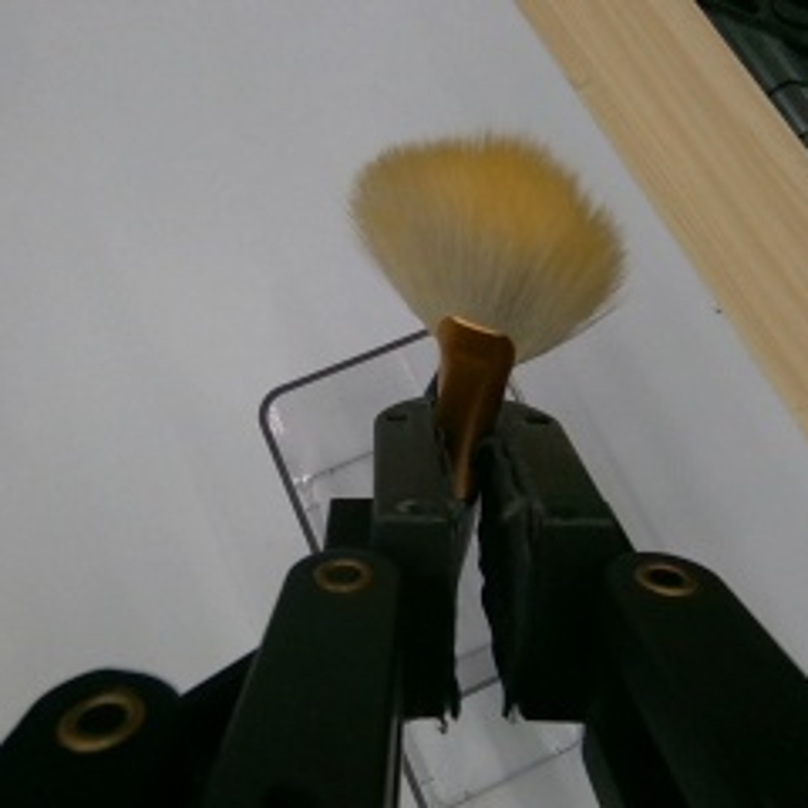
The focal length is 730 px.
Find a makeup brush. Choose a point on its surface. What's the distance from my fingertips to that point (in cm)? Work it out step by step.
Where the fingertips would meet: at (443, 460), depth ≈ 11.2 cm
Makeup brush: at (489, 237), depth ≈ 9.6 cm
Forward = object depth - fingertip depth = 9.6 - 11.2 = -1.6 cm
Right of the fingertips ≈ 0.5 cm
Down from the fingertips ≈ -3.1 cm
Distance = √(forward² + right² + down²) = √((-1.6)² + 0.5² + (-3.1)²) = 3.5 cm
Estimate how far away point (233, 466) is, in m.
0.275
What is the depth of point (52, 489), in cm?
27.1
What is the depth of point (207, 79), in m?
0.326
